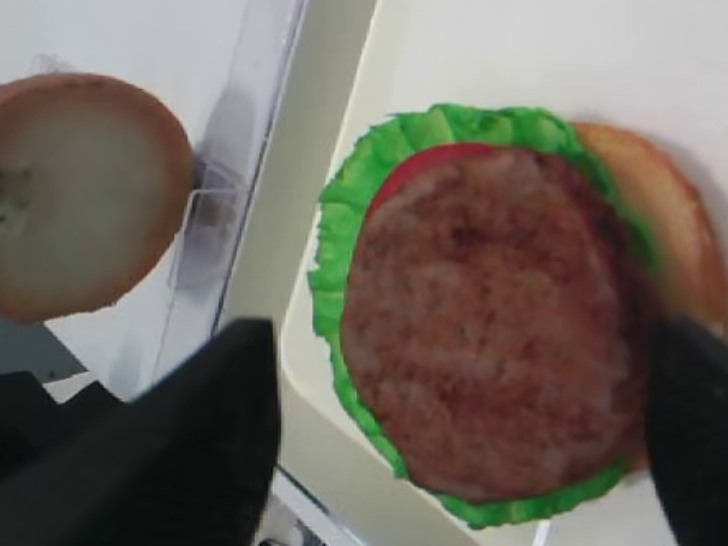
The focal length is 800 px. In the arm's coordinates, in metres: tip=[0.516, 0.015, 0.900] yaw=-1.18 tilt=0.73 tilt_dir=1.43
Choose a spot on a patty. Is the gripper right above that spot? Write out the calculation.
Patty: at (502, 308)
Going straight down, the gripper lands at: (693, 299)
Gap right in the picture: about -0.042 m
Gap up in the picture: about -0.004 m
Picture right, in the arm's axes = (cos(yaw), sin(yaw)) = (cos(-1.18), sin(-1.18)) = (0.381, -0.925)
Picture up, in the arm's axes = (-sin(yaw), cos(yaw)) = (0.925, 0.381)
Move = gap right * picture right + gap up * picture up = -0.042 * (0.381, -0.925) + (-0.004) * (0.925, 0.381) = (-0.020, 0.037) m
Goal = tip + move = (0.516, 0.015) + (-0.020, 0.037) = (0.496, 0.052) m
Length of the move = sqrt((-0.020)^2 + 0.037^2) = 0.042 m
Lined up (within 0.02 m)? 0.042 >= 0.02, so no
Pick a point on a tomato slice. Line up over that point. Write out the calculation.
Tomato slice: at (424, 160)
Going straight down, the gripper lands at: (693, 299)
Gap right in the picture: about -0.069 m
Gap up in the picture: about 0.034 m
Picture right, in the arm's axes = (cos(yaw), sin(yaw)) = (cos(-1.18), sin(-1.18)) = (0.381, -0.925)
Picture up, in the arm's axes = (-sin(yaw), cos(yaw)) = (0.925, 0.381)
Move = gap right * picture right + gap up * picture up = -0.069 * (0.381, -0.925) + 0.034 * (0.925, 0.381) = (0.005, 0.077) m
Goal = tip + move = (0.516, 0.015) + (0.005, 0.077) = (0.521, 0.092) m
Length of the move = sqrt(0.005^2 + 0.077^2) = 0.077 m
Lined up before moving (within 0.02 m)? 0.077 >= 0.02, so no
